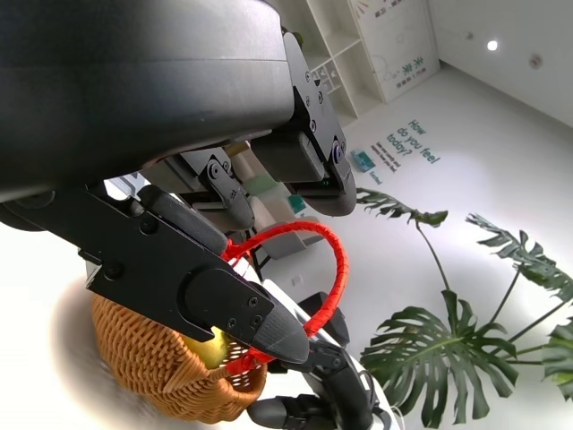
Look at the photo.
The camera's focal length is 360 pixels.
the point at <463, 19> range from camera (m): 3.09
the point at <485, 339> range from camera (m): 1.43
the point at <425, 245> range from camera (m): 2.82
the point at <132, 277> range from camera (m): 0.09
